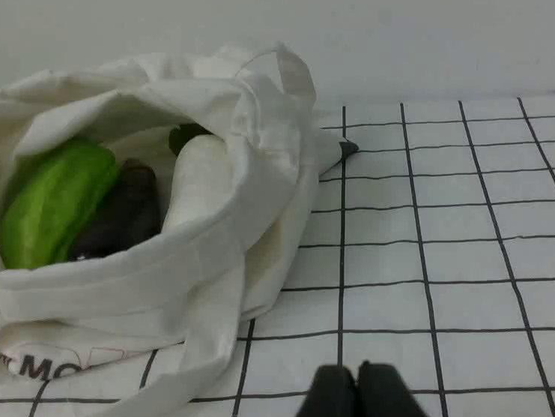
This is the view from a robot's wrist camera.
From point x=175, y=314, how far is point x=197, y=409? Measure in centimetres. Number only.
5.0
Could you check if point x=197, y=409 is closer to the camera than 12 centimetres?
Nope
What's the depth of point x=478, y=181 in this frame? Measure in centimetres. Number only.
42.6
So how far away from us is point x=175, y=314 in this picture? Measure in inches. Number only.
12.8
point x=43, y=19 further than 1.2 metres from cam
Nope
